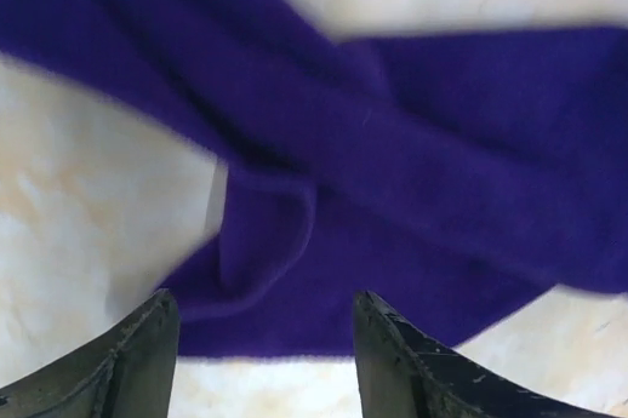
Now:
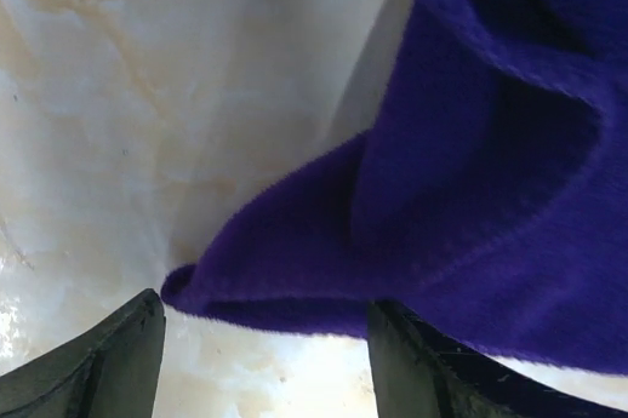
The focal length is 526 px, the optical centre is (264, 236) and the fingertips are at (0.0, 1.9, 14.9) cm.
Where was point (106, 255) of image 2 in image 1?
[81, 327]
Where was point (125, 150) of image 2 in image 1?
[91, 259]
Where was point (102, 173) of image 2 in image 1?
[79, 275]
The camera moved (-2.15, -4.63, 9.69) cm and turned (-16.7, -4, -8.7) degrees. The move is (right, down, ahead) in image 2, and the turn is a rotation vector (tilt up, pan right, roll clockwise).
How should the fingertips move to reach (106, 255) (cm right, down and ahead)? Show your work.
In image 1: (81, 327)
Lens distortion: small
Without the rotation = (81, 327) rotated by (16.7, 4, 8.7) degrees = (122, 147)
Shift in y = 147 - 255 = -108 px
Pixels from centre = 147 - 236 = -89 px
Depth = (focal length × move down - pixels from centre × move ahead) / shift = (526 × (-4.63) - (-89) × 9.69) / (-108) = (-2435.38 - (-862.41)) / (-108) = -1572.97 / (-108) = 14.6 cm
Right of the camera = (x - centre x) × depth / focal length = (106 - 264) × 14.6 / 526 = -4.4 cm
Down from the camera = (y - centre y) × depth / focal length = (255 - 236) × 14.6 / 526 = 0.5 cm
From the fingertips = (right, down, depth) - fingertips = (-4.4, 0.5, 14.6) - (0.0, 1.9, 14.9) = (-4.4, -1.4, -0.3) cm
Between the fingers? maybe
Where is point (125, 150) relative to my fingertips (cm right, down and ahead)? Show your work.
In image 1: (91, 259)
Lens distortion: small
Without the rotation = (91, 259) rotated by (16.7, 4, 8.7) degrees = (136, 80)
Shift in y = 80 - 150 = -70 px
Pixels from centre = 80 - 236 = -156 px
Depth = (focal length × move down - pixels from centre × move ahead) / shift = (526 × (-4.63) - (-156) × 9.69) / (-70) = (-2435.38 - (-1511.64)) / (-70) = -923.74 / (-70) = 13.2 cm
Right of the camera = (x - centre x) × depth / focal length = (125 - 264) × 13.2 / 526 = -3.5 cm
Down from the camera = (y - centre y) × depth / focal length = (150 - 236) × 13.2 / 526 = -2.2 cm
From the fingertips = (right, down, depth) - fingertips = (-3.5, -2.2, 13.2) - (0.0, 1.9, 14.9) = (-3.5, -4.1, -1.7) cm
Between the fingers? no
